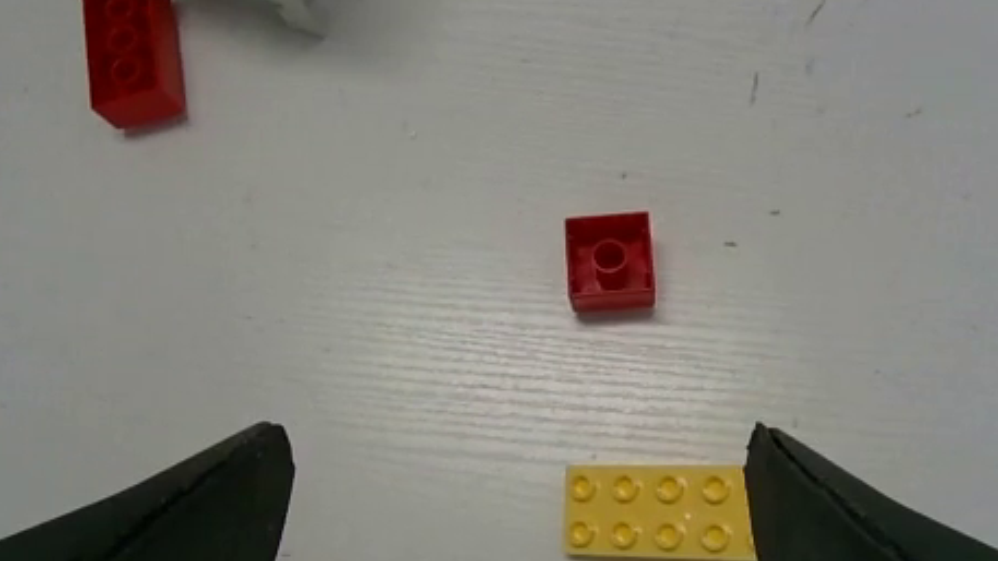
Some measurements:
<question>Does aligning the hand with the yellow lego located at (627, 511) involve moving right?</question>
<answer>Yes</answer>
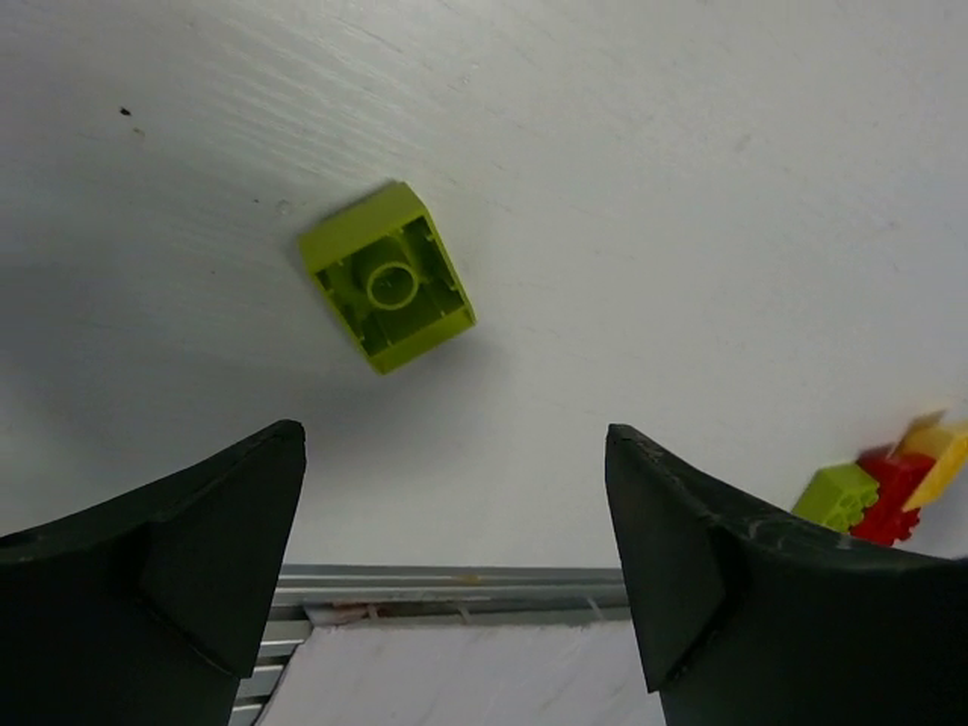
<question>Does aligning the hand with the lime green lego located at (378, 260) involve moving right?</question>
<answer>No</answer>
